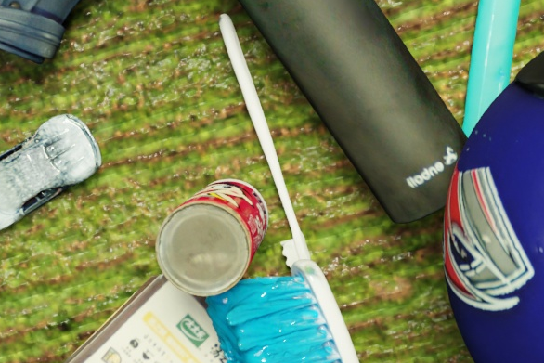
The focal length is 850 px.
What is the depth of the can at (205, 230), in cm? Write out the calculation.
Opposite edges: (240, 180), (183, 291)
Physical size ≈ 7.7 cm
Size in the image = sqrt((240 - 183)^2 + (291 - 180)^2) = 125 px
Depth = focal length * physical size / size in the image = 850 * 7.7 / 125 = 52.4 cm
